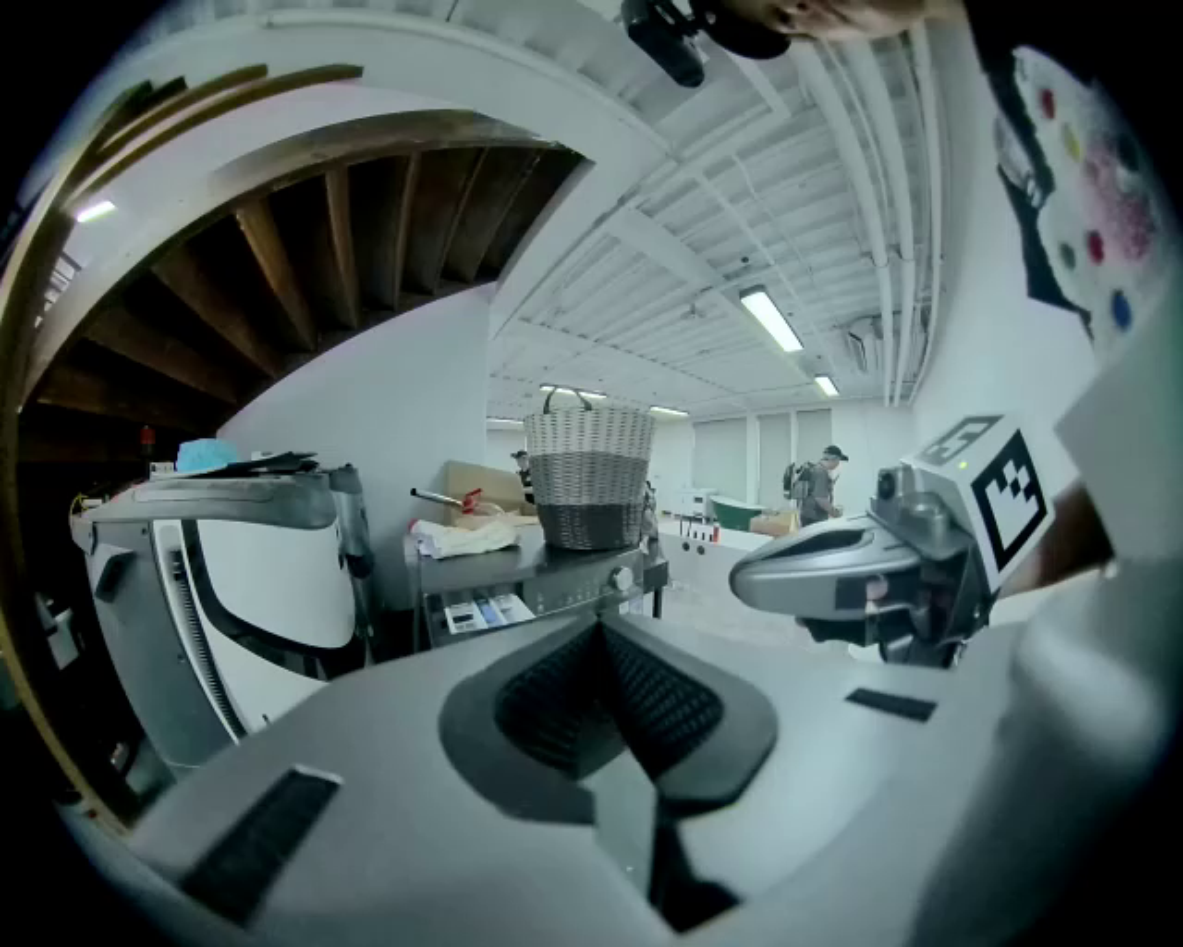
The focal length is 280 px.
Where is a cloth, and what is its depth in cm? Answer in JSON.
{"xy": [437, 541], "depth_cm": 72.4}
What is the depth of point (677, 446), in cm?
568.1
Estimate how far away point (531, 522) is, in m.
1.223
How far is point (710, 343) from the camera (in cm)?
299.4
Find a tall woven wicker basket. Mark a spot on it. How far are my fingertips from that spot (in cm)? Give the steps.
Where the fingertips would meet: pixel (612, 600), depth ≈ 11.0 cm
Tall woven wicker basket: pixel (588, 455), depth ≈ 75.9 cm
Forward = object depth - fingertip depth = 75.9 - 11.0 = 64.9 cm
Right of the fingertips ≈ -2.0 cm
Down from the fingertips ≈ -10.0 cm
Distance = sqrt(forward^2 + right^2 + down^2) = sqrt(64.9^2 + (-2.0)^2 + (-10.0)^2) = 65.7 cm
